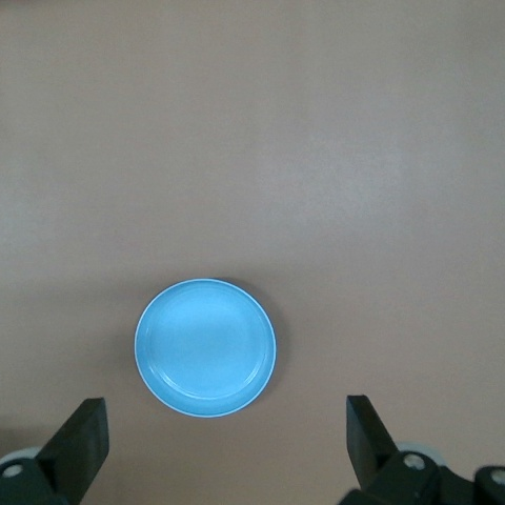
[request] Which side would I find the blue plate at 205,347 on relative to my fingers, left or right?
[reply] Hmm, left.
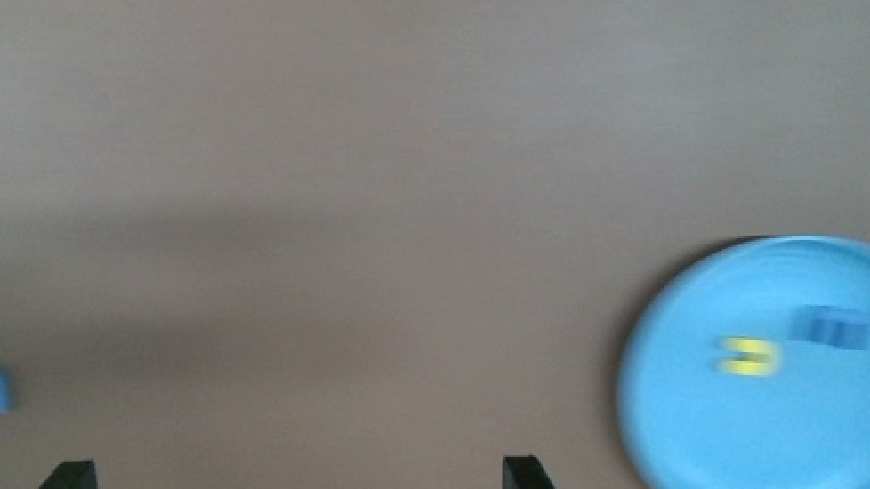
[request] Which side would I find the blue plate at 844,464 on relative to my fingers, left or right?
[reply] Hmm, right.
